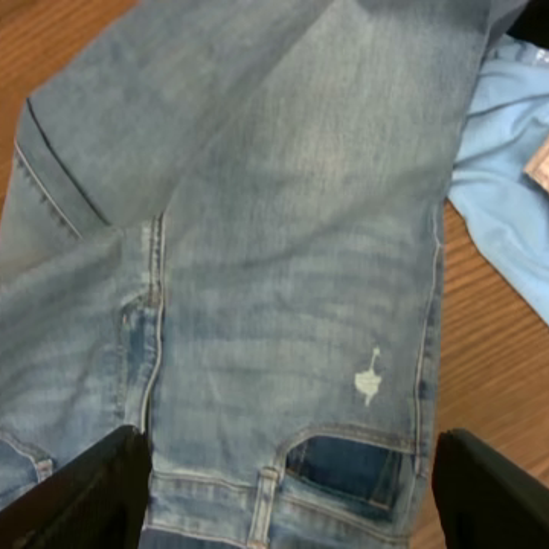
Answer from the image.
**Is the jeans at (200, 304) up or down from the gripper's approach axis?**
Down

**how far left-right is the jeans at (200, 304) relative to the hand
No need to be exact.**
Left 7cm

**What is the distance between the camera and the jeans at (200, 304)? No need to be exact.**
38cm

